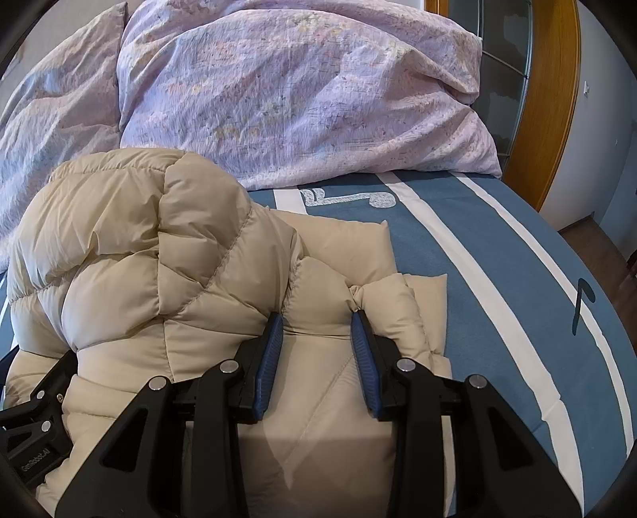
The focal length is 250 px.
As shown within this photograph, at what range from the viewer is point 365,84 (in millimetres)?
202

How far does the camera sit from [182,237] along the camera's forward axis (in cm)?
9.1

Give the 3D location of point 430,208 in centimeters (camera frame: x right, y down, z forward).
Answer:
(12.4, -5.6, 24.7)

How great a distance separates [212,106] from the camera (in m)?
0.204

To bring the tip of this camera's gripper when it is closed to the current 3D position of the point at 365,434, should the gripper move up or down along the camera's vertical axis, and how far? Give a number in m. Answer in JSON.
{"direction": "down", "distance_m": 0.030}

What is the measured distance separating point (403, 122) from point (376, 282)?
223 mm

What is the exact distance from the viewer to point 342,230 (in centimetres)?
13.5

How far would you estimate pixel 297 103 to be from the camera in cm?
22.1

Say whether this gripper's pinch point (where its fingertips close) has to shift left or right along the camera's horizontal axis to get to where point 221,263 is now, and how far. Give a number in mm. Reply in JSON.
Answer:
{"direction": "left", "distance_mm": 42}

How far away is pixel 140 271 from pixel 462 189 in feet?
1.137

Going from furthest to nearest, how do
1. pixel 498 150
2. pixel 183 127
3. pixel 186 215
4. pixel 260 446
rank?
1. pixel 498 150
2. pixel 183 127
3. pixel 186 215
4. pixel 260 446

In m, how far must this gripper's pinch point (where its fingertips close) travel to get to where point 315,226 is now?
0.056

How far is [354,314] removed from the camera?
11.5 centimetres

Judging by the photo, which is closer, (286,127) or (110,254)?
(110,254)

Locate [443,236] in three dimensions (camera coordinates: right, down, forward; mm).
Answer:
(121, -22, 214)

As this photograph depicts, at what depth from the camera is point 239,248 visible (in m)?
0.103

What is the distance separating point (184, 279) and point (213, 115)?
0.212m

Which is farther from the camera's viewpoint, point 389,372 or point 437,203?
point 437,203

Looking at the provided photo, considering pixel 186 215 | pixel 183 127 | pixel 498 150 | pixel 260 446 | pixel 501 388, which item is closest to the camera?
pixel 260 446

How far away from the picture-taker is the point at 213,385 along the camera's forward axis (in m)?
0.065

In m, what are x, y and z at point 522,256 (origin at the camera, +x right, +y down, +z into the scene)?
(0.220, -0.003, 0.197)

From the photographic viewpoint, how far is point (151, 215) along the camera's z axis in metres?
0.086

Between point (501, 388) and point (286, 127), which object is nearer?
point (501, 388)

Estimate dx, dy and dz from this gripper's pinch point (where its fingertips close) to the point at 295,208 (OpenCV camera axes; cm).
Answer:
(-2.4, -8.7, 11.4)

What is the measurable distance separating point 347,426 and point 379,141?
0.269 m
